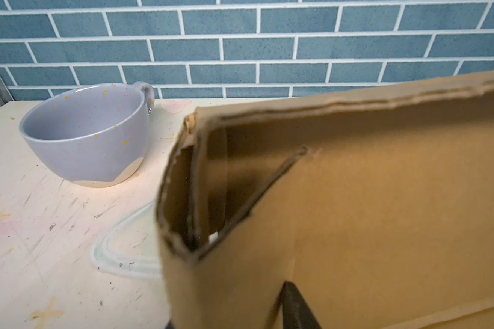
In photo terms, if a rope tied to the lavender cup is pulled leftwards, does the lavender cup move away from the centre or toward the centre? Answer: Away from the centre.
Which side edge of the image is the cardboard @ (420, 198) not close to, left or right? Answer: Left.
